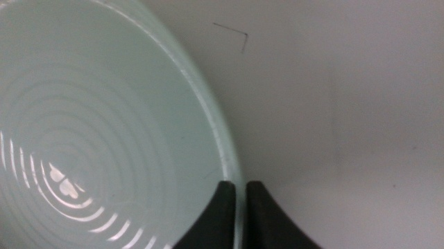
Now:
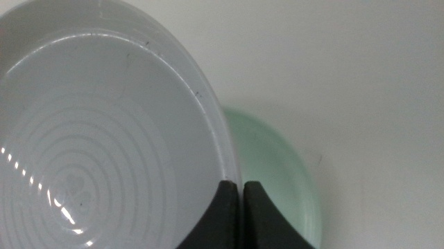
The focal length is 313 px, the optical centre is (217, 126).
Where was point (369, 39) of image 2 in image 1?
out of view
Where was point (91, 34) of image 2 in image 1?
out of view
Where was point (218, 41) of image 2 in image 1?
out of view
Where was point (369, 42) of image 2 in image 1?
out of view
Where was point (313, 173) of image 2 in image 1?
[241, 59]
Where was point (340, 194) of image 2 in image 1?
[295, 92]
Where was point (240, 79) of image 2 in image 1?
out of view
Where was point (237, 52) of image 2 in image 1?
out of view
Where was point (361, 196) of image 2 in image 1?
[337, 89]
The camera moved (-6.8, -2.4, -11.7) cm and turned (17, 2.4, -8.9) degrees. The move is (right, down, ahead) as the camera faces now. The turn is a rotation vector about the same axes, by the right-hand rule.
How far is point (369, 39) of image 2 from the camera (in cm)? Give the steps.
Match in image 1: out of view, so can't triangulate
Depth: about 24.6 cm
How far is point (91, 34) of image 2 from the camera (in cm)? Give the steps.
Match in image 1: out of view, so can't triangulate
Depth: about 15.6 cm
